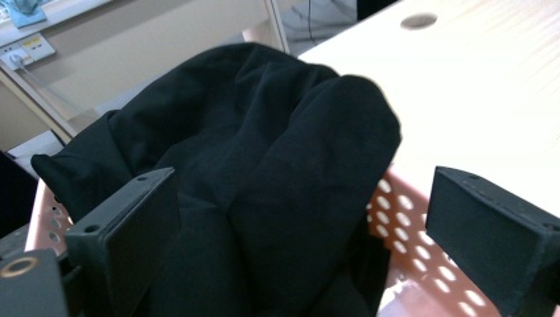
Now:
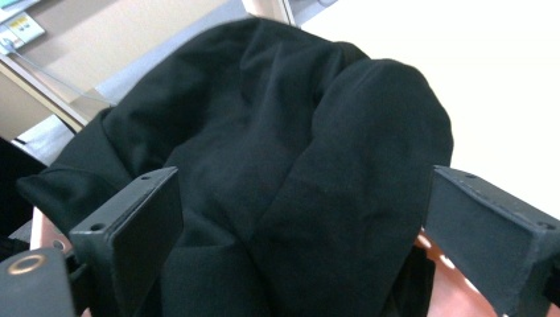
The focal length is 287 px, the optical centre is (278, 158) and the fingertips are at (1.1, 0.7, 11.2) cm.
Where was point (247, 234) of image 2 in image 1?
[227, 203]
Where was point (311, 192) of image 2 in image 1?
[281, 167]
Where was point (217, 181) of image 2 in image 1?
[206, 169]
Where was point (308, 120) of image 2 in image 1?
[286, 120]
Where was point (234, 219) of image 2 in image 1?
[217, 195]
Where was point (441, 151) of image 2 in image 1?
[389, 143]
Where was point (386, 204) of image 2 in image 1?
[341, 179]
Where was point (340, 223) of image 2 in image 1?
[303, 192]
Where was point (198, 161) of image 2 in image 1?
[191, 157]
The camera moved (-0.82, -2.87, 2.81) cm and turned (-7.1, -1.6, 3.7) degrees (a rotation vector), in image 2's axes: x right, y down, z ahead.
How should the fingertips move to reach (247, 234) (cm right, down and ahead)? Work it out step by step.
In image 1: (227, 203)
Lens distortion: small
With the camera's turn undone = (227, 203) rotated by (7.1, 1.6, -3.7) degrees = (238, 170)
Shift in y = 170 - 234 = -64 px
Pixels from centre = 170 - 158 = 12 px
Depth = (focal length × move down - pixels from centre × move ahead) / shift = (287 × (-2.87) - 12 × 2.81) / (-64) = (-823.69 - 33.72) / (-64) = -857.41 / (-64) = 13.4 cm
Right of the camera = (x - centre x) × depth / focal length = (247 - 278) × 13.4 / 287 = -1.4 cm
Down from the camera = (y - centre y) × depth / focal length = (234 - 158) × 13.4 / 287 = 3.5 cm
Offset = (right, down, depth) - fingertips = (-1.4, 3.5, 13.4) - (1.1, 0.7, 11.2) = (-2.5, 2.8, 2.2) cm
Between the fingers? no
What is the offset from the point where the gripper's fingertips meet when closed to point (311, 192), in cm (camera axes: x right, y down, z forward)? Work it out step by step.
In image 1: (281, 167)
Lens distortion: small
With the camera's turn undone = (281, 167) rotated by (7.1, 1.6, -3.7) degrees = (288, 131)
Shift in y = 131 - 192 = -61 px
Pixels from centre = 131 - 158 = -27 px
Depth = (focal length × move down - pixels from centre × move ahead) / shift = (287 × (-2.87) - (-27) × 2.81) / (-61) = (-823.69 - (-75.87)) / (-61) = -747.82 / (-61) = 12.3 cm
Right of the camera = (x - centre x) × depth / focal length = (311 - 278) × 12.3 / 287 = 1.4 cm
Down from the camera = (y - centre y) × depth / focal length = (192 - 158) × 12.3 / 287 = 1.5 cm
Offset = (right, down, depth) - fingertips = (1.4, 1.5, 12.3) - (1.1, 0.7, 11.2) = (0.3, 0.8, 1.1) cm
Between the fingers? maybe
